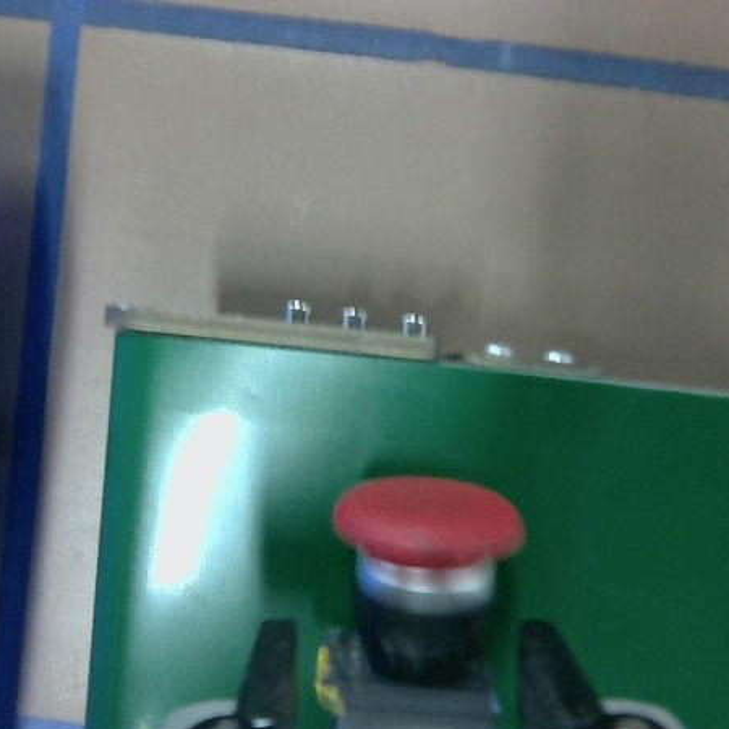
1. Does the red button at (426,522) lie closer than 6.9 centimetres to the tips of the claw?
Yes.
